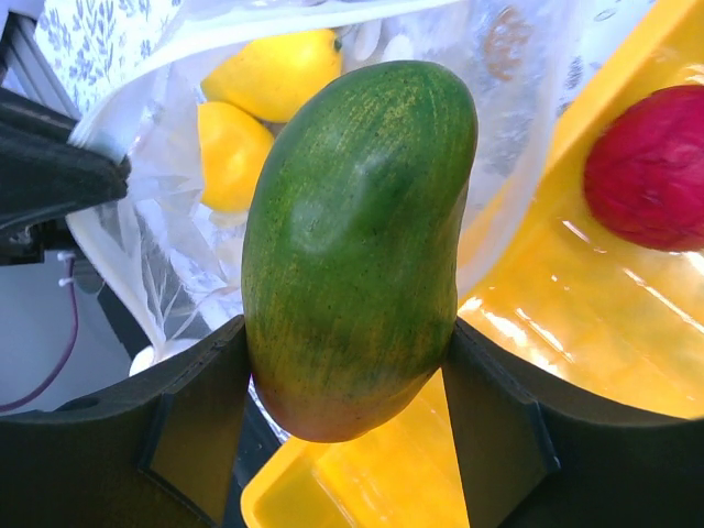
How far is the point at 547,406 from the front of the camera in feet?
0.24

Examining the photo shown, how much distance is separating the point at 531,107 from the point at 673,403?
167 mm

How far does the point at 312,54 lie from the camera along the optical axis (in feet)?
0.84

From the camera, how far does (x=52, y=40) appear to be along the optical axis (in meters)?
0.49

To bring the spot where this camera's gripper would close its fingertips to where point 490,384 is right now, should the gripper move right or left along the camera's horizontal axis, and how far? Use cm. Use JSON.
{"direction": "right", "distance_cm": 3.1}

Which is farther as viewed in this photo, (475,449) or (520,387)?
(475,449)

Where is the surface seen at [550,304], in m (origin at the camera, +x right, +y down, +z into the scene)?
(0.108, 0.019, 0.234)

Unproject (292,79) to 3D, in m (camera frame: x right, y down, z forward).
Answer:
(-0.037, -0.116, 0.264)

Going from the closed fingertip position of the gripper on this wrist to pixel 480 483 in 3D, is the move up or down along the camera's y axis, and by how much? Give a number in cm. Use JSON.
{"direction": "down", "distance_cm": 3.2}

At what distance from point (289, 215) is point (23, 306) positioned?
64.3cm

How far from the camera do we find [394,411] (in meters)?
0.13

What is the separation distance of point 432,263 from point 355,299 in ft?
0.07

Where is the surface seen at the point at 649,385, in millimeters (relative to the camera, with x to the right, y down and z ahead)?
(148, 58, 213)

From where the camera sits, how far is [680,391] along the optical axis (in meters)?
0.21

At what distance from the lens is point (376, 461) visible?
0.30m

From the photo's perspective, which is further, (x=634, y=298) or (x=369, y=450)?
(x=369, y=450)

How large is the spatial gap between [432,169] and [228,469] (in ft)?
0.30

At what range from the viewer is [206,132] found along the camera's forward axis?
0.906 ft

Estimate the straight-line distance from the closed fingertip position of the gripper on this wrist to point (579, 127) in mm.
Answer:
120

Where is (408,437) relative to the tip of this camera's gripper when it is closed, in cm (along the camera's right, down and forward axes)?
(3.8, 9.2, 13.5)

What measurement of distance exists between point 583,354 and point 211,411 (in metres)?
0.20

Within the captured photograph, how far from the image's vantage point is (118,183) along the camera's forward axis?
0.391 ft

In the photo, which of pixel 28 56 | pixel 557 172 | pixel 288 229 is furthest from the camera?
pixel 28 56

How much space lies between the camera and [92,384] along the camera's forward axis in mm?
497

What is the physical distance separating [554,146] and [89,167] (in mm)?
165

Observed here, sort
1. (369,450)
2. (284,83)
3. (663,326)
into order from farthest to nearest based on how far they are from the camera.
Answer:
(369,450), (284,83), (663,326)
